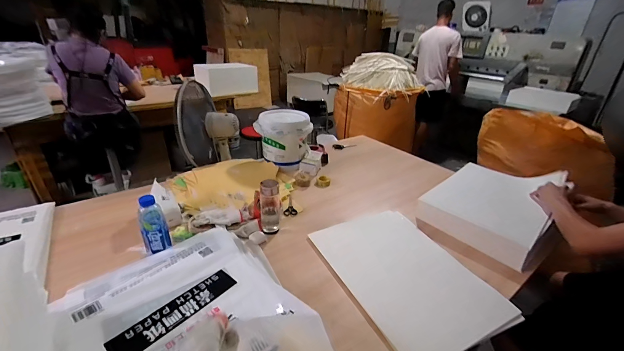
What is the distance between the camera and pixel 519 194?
4.068ft

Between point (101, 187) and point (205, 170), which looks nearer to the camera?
point (205, 170)

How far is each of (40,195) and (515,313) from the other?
8.947 ft

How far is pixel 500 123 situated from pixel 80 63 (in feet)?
8.10

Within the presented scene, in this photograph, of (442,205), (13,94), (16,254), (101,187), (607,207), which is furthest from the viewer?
(101,187)

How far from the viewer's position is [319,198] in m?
1.21

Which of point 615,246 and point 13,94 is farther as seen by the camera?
point 13,94

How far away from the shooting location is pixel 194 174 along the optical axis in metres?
1.27

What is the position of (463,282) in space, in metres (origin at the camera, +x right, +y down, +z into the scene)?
(0.450, 0.318, 0.867)

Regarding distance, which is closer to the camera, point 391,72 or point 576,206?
point 576,206

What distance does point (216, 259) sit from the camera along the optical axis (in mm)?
796

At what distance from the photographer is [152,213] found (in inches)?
32.31

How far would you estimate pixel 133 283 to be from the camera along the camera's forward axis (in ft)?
2.34

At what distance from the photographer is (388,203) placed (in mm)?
1070

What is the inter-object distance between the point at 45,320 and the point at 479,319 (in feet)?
3.36

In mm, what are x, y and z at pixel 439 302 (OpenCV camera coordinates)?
(397, 393, 904)

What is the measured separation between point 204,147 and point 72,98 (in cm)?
89.0

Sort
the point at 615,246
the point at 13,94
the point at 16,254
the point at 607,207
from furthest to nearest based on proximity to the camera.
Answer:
the point at 13,94, the point at 607,207, the point at 615,246, the point at 16,254

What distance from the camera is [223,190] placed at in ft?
3.81

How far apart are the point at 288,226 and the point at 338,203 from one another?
0.22 metres

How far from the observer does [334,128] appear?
2591 mm

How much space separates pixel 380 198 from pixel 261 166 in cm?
59.8

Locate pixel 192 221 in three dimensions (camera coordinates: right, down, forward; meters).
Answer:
(-0.393, 0.151, 0.960)
